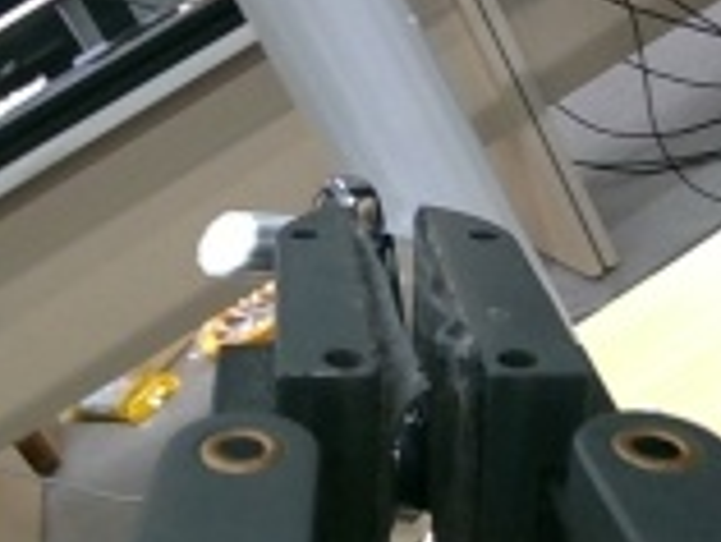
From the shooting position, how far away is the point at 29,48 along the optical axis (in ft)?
6.168

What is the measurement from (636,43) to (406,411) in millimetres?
1691

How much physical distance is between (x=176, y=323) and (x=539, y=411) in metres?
1.582

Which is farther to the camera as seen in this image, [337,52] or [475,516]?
[337,52]

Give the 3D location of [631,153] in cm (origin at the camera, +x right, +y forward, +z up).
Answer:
(56.0, 209.6, 24.6)

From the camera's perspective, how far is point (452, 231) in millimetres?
111

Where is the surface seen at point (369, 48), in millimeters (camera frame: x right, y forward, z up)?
(1, 142, 32)

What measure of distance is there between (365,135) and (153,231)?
1461 mm

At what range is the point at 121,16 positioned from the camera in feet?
6.217

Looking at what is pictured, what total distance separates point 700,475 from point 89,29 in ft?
6.447

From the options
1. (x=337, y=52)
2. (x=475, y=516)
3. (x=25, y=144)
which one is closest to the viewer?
(x=475, y=516)

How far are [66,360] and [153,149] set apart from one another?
377 millimetres

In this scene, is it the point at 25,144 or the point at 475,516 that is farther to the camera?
the point at 25,144

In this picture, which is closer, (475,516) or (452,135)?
(475,516)

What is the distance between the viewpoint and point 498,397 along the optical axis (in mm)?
81

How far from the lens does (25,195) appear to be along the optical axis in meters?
1.490

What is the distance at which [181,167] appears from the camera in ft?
5.051

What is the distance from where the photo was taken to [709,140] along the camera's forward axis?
197.8 cm

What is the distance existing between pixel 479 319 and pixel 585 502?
2.1 cm

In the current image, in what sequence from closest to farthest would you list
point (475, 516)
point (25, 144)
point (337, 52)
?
point (475, 516)
point (337, 52)
point (25, 144)

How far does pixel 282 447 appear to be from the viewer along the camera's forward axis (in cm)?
7.3

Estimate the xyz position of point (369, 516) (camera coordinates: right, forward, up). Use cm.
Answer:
(0.1, 8.4, -2.0)

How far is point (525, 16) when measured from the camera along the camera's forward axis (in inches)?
63.11
